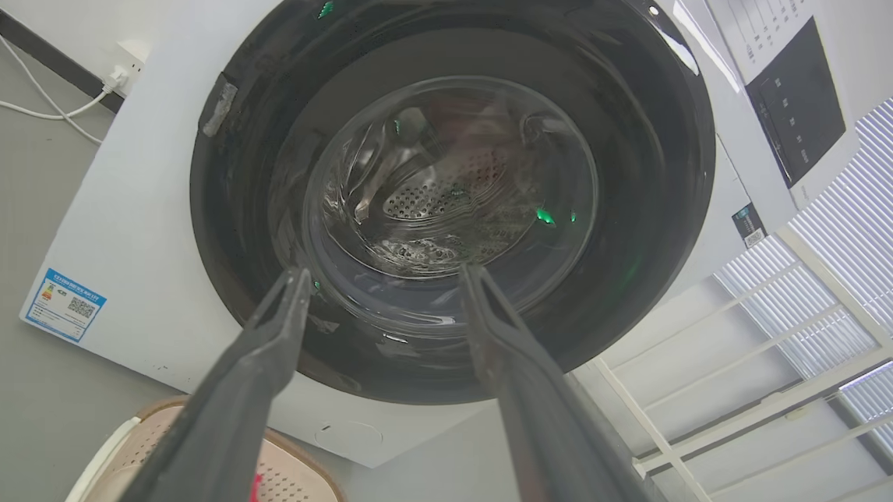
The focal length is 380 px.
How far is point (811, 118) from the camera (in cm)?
37.9
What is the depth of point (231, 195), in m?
0.351
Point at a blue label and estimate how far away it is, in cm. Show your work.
Location: (65, 305)
Endpoints: (35, 293), (91, 321)
Apparent span = √((91 − 35)² + (321 − 293)²) = 63 px
True span ≈ 7.3 cm
Distance = focal length × true span ÷ apparent span = 380 × 7.3 ÷ 63 = 44.0 cm
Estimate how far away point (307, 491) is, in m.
0.519
